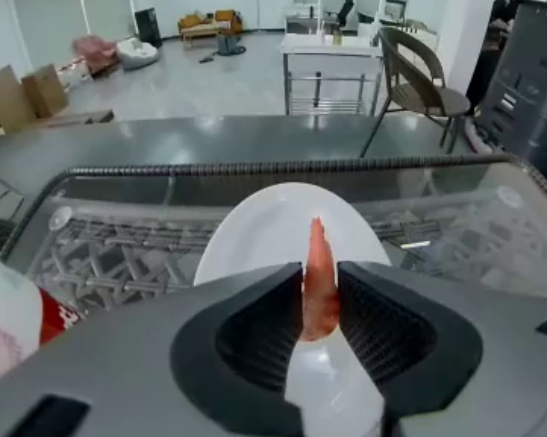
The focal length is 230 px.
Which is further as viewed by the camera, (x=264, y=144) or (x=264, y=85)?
(x=264, y=85)

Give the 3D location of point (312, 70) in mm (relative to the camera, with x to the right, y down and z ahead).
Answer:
(229, -930, 1242)

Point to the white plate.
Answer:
[273,229]

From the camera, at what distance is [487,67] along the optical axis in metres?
1.08

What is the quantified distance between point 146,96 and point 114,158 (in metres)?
1.78

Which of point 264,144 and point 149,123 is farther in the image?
point 149,123

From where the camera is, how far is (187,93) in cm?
251.3

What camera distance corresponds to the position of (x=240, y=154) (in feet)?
4.29

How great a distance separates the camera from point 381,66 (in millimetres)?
1150

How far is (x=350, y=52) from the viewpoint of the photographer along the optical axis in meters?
1.10

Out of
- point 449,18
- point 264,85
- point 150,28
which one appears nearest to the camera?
point 449,18

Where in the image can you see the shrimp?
(318,252)

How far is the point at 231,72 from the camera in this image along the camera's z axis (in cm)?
286.9

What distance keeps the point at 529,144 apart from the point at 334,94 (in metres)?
1.70

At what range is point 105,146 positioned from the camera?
150.1 cm

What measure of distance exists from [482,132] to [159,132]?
2.24 metres

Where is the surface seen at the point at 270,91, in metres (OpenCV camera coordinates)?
(-0.073, -1.413, 2.349)

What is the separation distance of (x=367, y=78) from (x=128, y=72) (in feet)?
14.46

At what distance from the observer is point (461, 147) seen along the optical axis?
3.856 feet
